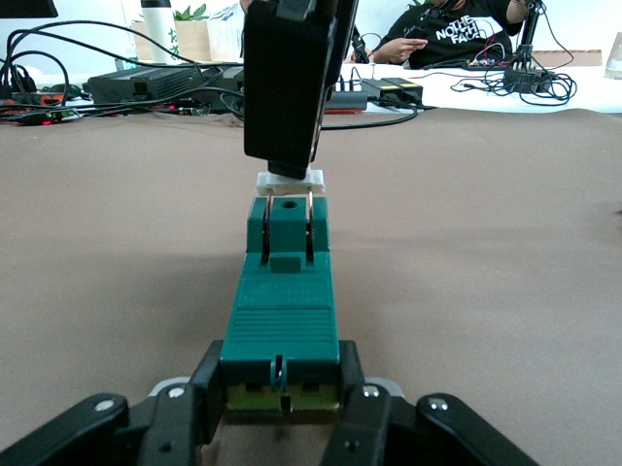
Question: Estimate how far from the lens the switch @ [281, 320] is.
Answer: The depth is 14.8 centimetres.

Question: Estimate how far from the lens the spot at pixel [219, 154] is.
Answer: The depth is 43.4 centimetres.

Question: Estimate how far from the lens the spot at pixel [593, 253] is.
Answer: The depth is 24.0 centimetres.

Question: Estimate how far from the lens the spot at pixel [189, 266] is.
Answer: The depth is 23.7 centimetres.

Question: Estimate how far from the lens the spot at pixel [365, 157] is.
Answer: The depth is 41.4 centimetres.

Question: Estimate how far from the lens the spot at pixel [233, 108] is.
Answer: The depth is 56.3 centimetres.

